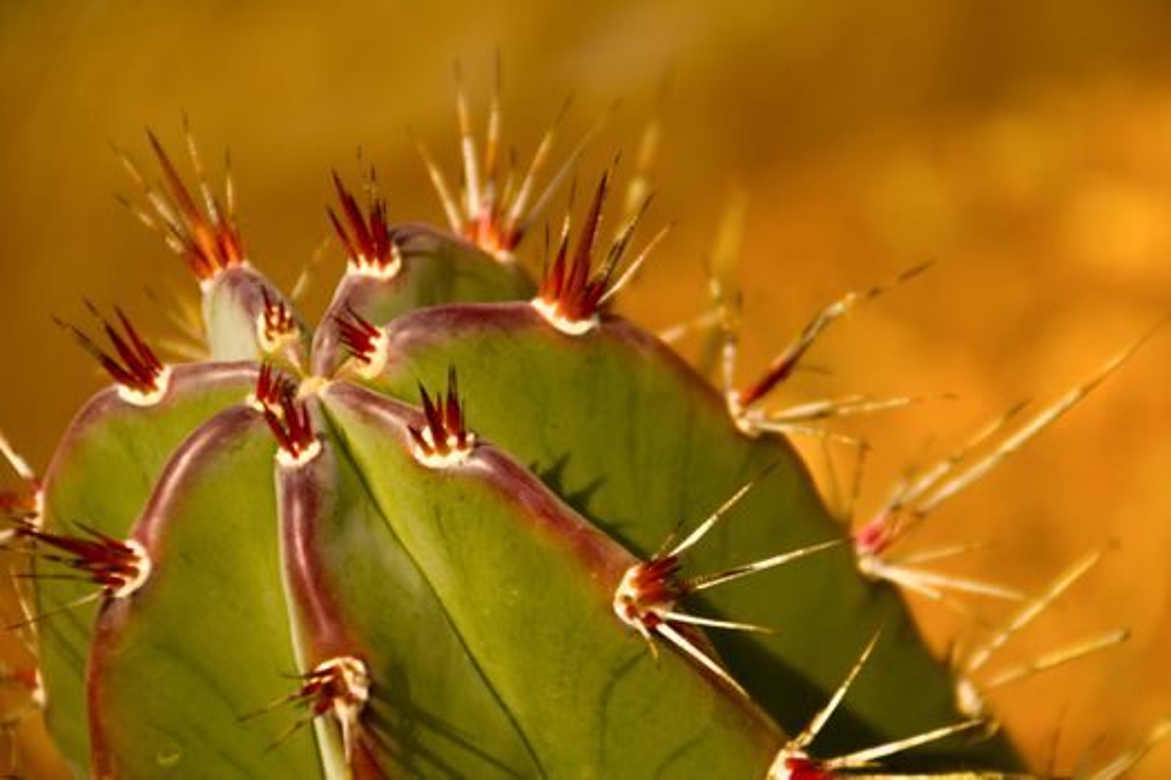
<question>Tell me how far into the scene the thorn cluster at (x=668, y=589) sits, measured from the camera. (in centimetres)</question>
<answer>25.5 centimetres.</answer>
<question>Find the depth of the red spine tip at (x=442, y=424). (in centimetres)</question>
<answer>25.6 centimetres.</answer>
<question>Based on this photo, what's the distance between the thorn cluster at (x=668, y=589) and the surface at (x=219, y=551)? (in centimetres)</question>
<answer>4.6 centimetres.</answer>
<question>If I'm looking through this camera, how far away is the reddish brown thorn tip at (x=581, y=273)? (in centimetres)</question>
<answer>28.1 centimetres.</answer>
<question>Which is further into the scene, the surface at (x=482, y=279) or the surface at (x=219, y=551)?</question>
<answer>The surface at (x=482, y=279).</answer>
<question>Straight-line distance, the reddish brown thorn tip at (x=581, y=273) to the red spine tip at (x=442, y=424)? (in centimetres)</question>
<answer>3.2 centimetres.</answer>
